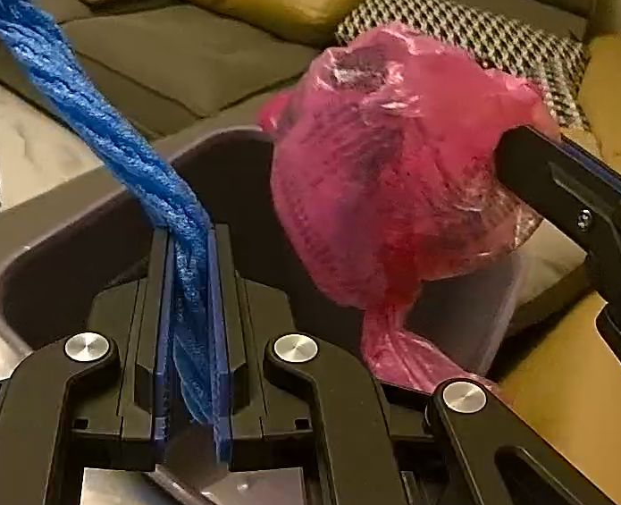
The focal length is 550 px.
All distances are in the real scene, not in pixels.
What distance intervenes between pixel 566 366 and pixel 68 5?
157.8 centimetres

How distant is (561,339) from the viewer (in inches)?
19.73

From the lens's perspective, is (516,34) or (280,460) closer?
(280,460)

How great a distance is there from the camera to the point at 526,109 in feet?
0.48

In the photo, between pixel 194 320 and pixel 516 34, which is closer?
pixel 194 320

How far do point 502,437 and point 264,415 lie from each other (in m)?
0.04

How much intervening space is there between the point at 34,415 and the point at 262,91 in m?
1.23

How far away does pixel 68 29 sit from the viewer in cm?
129.1

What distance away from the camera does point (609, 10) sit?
142.8 cm

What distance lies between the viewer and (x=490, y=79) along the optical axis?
0.14 m

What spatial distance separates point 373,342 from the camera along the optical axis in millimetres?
189

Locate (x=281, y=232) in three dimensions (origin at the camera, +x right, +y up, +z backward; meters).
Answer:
(-0.021, 0.015, -0.404)

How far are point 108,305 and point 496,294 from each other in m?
0.26

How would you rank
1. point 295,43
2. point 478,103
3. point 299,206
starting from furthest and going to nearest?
point 295,43
point 299,206
point 478,103

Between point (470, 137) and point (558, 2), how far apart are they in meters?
1.55

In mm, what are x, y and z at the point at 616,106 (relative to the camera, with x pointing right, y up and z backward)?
(624, 238, -940)

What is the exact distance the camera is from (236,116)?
3.485 ft

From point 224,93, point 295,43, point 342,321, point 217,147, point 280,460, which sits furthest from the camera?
point 295,43

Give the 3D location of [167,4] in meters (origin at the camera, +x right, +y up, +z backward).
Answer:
(-0.455, 0.804, -1.592)

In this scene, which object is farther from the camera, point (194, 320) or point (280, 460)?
point (194, 320)

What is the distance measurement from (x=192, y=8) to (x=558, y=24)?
1155 mm

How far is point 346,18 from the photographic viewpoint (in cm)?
140.3

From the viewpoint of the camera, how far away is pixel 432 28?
126.8 centimetres
